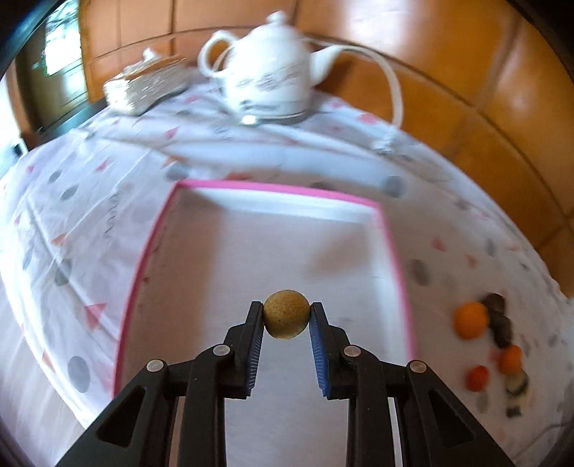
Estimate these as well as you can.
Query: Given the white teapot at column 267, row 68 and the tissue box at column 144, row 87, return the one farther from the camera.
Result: tissue box
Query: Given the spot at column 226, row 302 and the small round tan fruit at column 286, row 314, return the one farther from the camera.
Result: spot at column 226, row 302
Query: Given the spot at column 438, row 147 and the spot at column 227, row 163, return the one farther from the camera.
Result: spot at column 438, row 147
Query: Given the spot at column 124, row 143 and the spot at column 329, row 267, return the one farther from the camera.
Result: spot at column 124, row 143
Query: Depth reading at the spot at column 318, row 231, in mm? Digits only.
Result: 196
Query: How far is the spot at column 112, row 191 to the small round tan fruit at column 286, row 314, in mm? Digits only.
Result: 245
